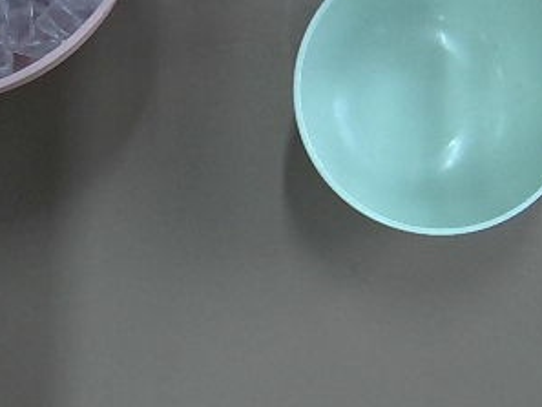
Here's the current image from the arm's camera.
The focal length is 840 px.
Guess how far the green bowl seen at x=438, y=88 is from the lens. 17.9in
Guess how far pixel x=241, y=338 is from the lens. 17.4in
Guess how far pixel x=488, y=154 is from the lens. 17.5in
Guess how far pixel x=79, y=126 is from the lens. 17.3in
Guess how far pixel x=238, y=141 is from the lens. 17.7in
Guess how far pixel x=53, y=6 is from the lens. 14.9in
